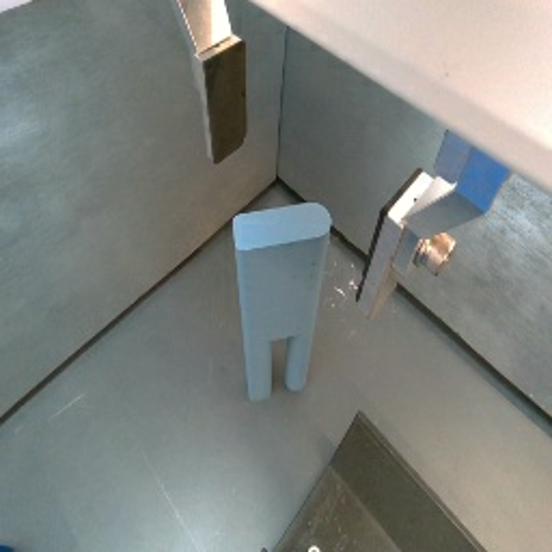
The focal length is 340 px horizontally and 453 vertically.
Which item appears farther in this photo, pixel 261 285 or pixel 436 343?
pixel 436 343

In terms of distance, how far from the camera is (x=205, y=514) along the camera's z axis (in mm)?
252

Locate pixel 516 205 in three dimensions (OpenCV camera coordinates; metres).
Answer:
(0.213, -0.047, 0.289)

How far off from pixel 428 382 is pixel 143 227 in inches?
11.33

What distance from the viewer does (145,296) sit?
13.47 inches

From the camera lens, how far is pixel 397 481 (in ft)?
0.766

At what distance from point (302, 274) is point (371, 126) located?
21.9cm

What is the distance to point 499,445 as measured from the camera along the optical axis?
10.76 inches

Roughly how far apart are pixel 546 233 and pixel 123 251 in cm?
37.3

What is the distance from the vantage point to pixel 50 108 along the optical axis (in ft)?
0.947

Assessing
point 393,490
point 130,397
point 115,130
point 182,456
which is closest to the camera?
point 393,490

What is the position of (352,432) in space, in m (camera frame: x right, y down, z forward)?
(0.062, 0.086, 0.250)

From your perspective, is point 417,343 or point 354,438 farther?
point 417,343

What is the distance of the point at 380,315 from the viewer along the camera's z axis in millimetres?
331

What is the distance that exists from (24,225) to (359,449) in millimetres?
303

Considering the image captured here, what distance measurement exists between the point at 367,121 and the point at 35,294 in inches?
13.42

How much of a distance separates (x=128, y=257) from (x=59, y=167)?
0.082 m

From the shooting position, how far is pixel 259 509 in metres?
0.253

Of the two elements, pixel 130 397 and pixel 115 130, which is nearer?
pixel 130 397

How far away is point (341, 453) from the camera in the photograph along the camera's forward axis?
0.839 feet

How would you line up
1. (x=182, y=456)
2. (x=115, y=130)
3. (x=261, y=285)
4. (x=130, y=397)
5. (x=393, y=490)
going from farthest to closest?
(x=115, y=130) > (x=130, y=397) > (x=182, y=456) > (x=393, y=490) > (x=261, y=285)

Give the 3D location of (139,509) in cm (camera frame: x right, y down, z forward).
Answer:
(-9.9, 13.2, 25.3)

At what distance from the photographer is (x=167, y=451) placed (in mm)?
273
